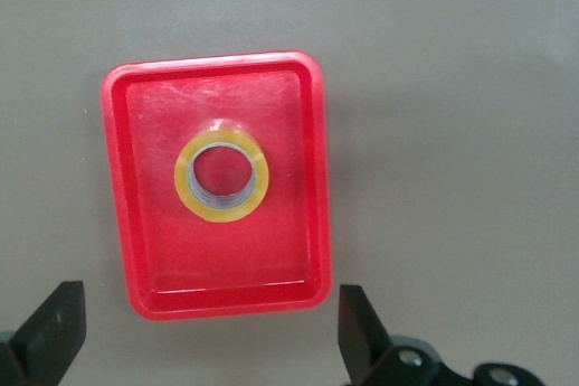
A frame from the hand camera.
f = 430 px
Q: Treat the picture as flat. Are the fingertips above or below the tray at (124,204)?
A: below
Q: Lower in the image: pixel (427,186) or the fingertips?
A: the fingertips
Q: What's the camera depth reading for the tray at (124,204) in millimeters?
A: roughly 537 mm
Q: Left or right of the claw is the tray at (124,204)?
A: left
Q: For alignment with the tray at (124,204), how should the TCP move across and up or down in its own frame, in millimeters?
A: 134 mm to the left; 66 mm down
